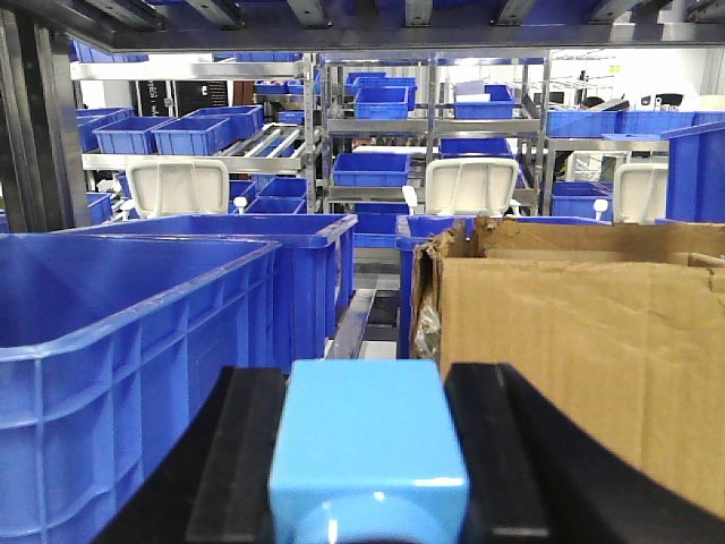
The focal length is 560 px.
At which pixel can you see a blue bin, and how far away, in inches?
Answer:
(126, 341), 10.8 in
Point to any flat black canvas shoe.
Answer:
I don't see the flat black canvas shoe anywhere in the frame.
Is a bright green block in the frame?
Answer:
No.
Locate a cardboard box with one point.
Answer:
(578, 353)
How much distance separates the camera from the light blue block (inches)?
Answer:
The z-distance from the camera to the light blue block is 3.5 in.
